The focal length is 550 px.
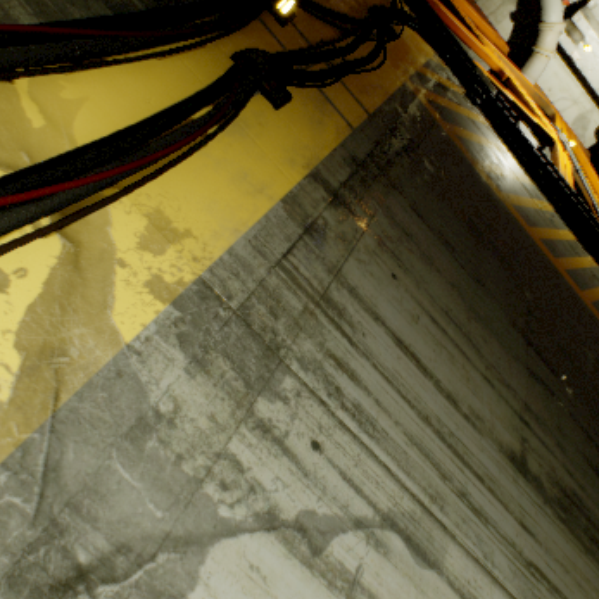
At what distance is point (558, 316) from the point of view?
494cm

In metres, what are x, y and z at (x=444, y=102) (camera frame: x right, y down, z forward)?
(1.61, -2.17, 5.84)

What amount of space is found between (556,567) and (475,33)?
30.5 feet

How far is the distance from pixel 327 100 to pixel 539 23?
9.25m

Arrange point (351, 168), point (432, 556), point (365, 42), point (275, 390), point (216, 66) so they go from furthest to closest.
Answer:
point (365, 42)
point (351, 168)
point (216, 66)
point (432, 556)
point (275, 390)

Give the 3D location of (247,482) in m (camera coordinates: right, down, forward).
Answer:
(-0.17, 0.62, 1.94)

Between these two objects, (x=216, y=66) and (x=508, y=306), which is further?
(x=508, y=306)

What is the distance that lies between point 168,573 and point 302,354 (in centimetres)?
102

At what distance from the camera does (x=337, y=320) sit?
270 centimetres

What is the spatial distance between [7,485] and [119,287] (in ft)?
2.35

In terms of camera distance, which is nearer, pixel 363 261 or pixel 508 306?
pixel 363 261

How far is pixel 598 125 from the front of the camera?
11785mm

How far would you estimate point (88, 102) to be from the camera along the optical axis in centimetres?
229

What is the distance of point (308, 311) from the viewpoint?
2585 millimetres

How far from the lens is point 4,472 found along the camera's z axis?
1.49m

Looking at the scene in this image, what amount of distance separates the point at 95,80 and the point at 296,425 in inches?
65.8

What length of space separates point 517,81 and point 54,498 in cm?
1079

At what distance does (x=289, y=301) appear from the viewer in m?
2.53

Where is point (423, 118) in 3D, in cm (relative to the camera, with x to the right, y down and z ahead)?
(120, -173, 509)

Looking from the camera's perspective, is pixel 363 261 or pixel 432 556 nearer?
pixel 432 556

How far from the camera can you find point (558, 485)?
3.39 m

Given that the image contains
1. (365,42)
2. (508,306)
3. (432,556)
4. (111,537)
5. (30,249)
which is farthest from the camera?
(365,42)

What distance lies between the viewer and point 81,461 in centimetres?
162
